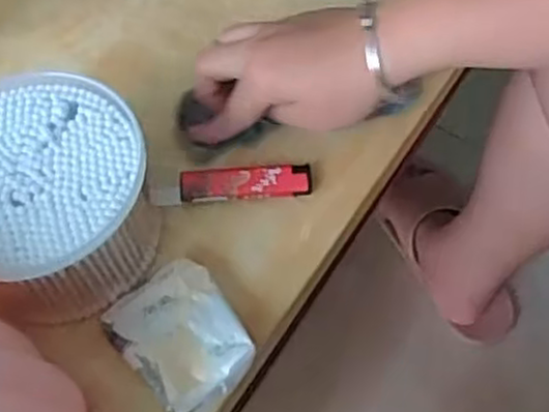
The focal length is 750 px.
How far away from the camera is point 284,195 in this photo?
456 mm

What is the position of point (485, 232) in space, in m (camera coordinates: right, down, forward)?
(0.211, 0.025, 0.756)

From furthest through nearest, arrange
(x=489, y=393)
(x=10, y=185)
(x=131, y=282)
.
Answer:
(x=489, y=393), (x=131, y=282), (x=10, y=185)

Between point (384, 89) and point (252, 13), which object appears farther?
point (252, 13)

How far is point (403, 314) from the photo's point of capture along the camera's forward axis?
2.887ft

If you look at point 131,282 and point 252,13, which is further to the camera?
point 252,13

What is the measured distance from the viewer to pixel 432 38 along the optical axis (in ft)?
1.264

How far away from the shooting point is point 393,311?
34.70 inches

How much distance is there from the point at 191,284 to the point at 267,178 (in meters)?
0.080

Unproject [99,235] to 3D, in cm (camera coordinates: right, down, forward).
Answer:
(-8.6, 1.4, 37.6)

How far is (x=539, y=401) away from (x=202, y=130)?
0.545 metres

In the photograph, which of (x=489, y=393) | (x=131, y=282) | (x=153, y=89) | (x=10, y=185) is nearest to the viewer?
(x=10, y=185)

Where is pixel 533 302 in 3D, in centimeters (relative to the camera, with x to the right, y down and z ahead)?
(28.9, 10.6, 85.0)

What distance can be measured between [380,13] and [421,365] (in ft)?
1.804

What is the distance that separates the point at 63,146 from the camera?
1.312 ft

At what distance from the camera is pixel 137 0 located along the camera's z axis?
541 mm

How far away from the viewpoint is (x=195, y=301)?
415 mm

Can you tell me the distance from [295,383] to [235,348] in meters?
0.469

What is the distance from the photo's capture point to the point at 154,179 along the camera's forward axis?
1.521 ft

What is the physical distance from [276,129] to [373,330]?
1.504 feet

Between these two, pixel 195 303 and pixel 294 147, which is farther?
pixel 294 147

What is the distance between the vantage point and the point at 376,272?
0.898 meters

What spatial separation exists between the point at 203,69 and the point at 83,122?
86 millimetres
